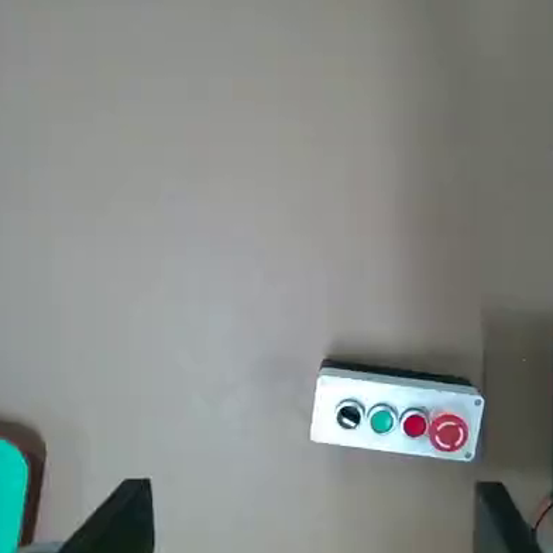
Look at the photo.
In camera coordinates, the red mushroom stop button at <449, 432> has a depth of 53.9 cm.
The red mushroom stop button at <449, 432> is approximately 3.8 cm in width.
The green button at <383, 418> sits 54.7 cm from the camera.
